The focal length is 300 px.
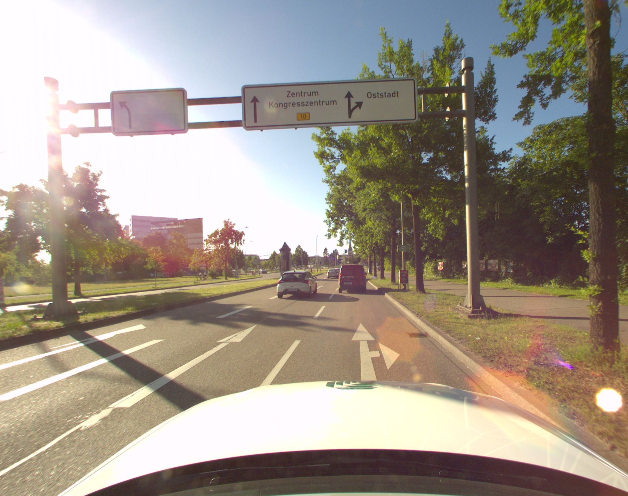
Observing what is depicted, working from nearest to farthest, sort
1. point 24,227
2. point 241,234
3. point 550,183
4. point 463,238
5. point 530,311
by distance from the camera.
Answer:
1. point 530,311
2. point 550,183
3. point 463,238
4. point 24,227
5. point 241,234

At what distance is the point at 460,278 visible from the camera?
996 inches

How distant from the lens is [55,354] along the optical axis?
615 cm

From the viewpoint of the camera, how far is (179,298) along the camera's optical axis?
14.7m

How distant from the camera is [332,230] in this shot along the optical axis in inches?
1268

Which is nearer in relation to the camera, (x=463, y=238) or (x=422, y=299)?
(x=422, y=299)

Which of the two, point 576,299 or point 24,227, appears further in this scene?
point 24,227

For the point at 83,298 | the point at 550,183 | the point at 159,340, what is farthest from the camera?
the point at 83,298

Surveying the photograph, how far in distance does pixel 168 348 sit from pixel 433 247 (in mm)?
29821

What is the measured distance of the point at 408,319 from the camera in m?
8.52

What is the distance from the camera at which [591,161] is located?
141 inches

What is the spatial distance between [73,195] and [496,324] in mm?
30264

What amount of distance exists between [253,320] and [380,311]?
4.21 m

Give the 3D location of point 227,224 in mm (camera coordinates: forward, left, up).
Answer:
(57205, 15120, 4130)

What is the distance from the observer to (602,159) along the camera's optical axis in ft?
11.6

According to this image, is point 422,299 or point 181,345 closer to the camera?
point 181,345

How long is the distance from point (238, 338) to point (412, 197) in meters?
11.1

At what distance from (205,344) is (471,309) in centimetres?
676

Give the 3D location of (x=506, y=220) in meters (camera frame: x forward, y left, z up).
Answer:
(16.85, -11.48, 1.60)

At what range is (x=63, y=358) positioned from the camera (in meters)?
5.90

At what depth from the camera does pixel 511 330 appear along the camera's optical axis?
5.64 m

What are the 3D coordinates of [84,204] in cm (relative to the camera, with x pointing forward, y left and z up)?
(2812, 1906, 350)

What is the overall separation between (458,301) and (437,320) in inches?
171
